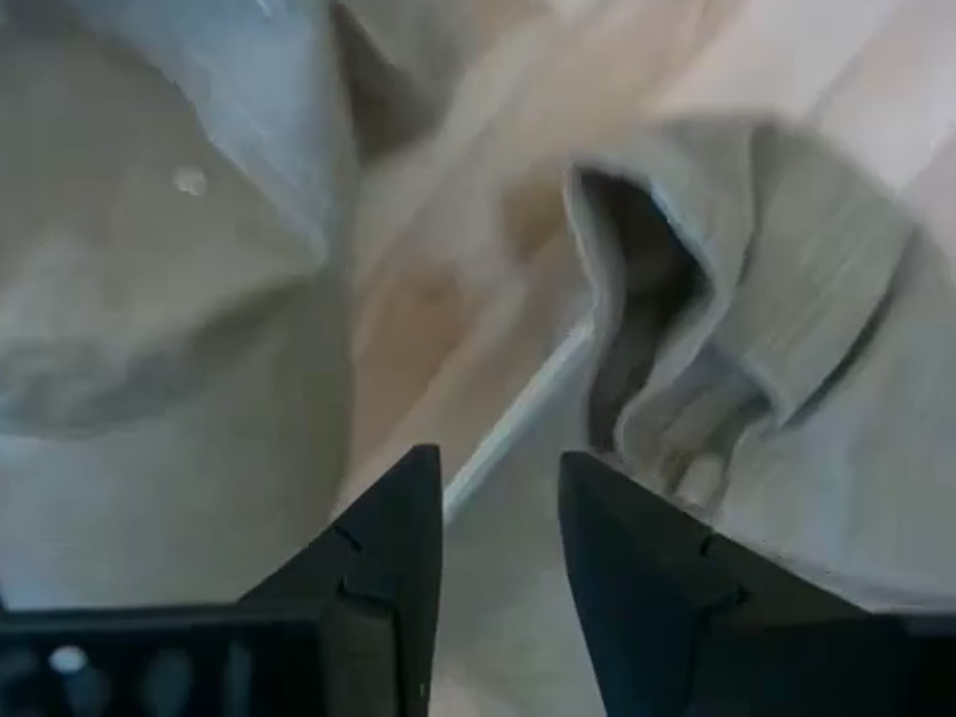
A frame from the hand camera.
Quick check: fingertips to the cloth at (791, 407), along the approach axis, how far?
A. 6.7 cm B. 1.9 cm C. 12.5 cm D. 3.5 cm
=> C
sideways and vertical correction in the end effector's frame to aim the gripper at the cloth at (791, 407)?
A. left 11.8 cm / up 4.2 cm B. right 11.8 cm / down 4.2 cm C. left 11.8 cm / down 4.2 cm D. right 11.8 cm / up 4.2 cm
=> B
